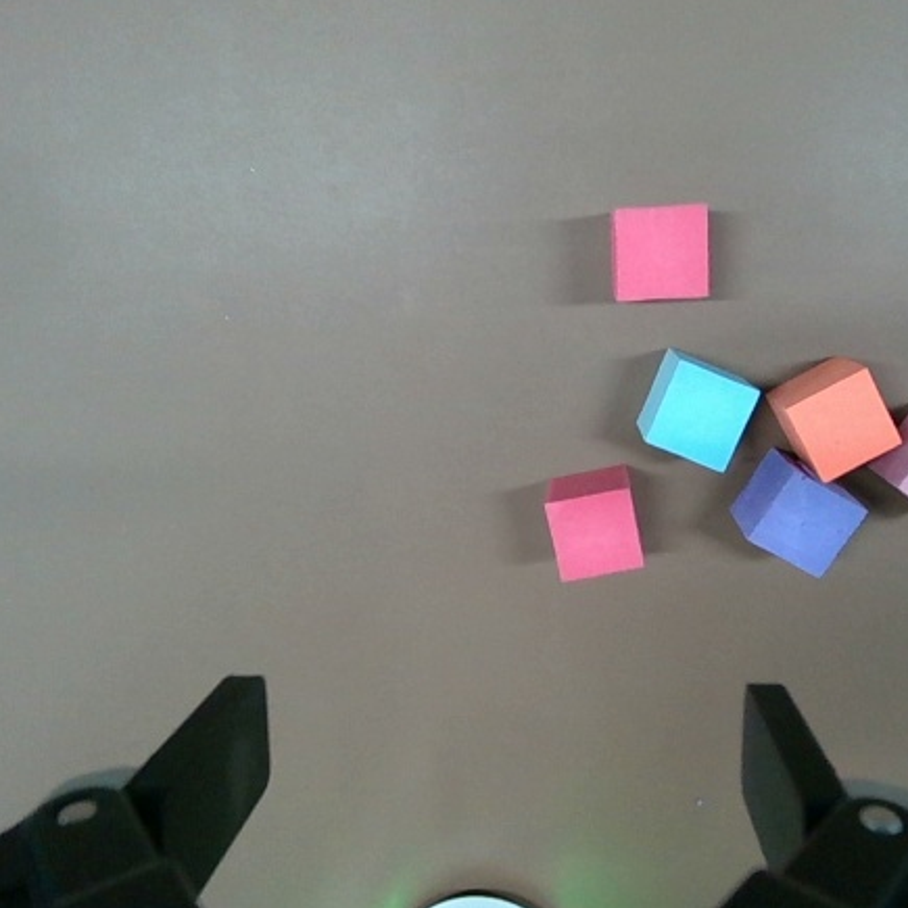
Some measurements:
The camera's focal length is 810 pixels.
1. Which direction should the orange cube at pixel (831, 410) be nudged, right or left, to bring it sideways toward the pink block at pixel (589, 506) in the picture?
Left.
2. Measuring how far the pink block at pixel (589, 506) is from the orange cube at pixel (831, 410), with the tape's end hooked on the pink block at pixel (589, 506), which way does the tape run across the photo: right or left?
Right.
